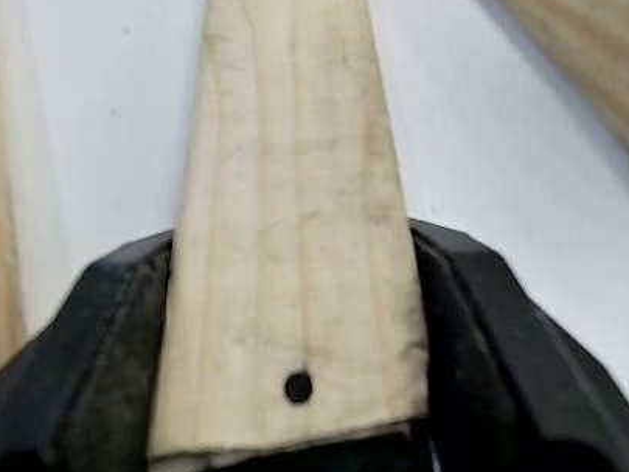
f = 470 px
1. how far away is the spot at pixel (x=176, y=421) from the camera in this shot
about 7 centimetres
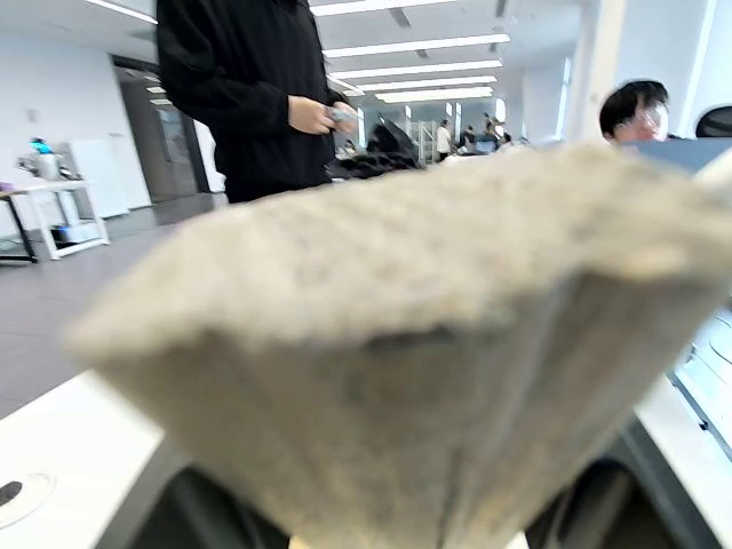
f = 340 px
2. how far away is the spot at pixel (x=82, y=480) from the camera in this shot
about 30 centimetres
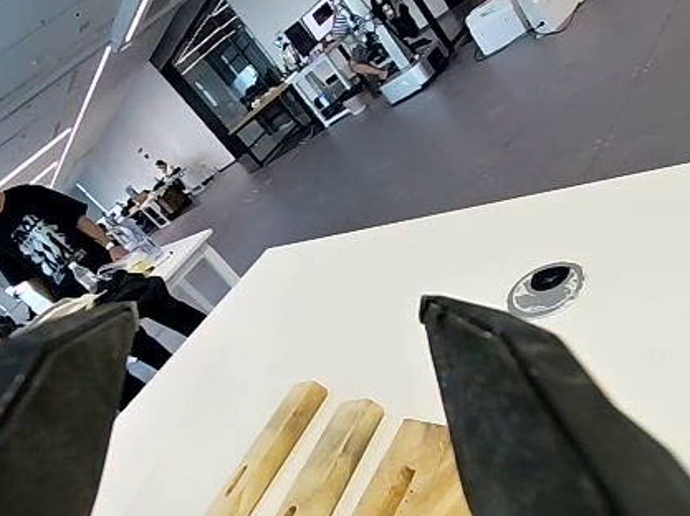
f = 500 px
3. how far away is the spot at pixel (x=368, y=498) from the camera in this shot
about 33 centimetres
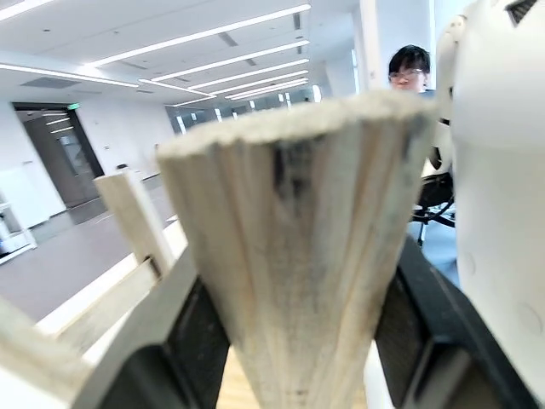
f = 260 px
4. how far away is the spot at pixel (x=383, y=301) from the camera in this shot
about 7 centimetres
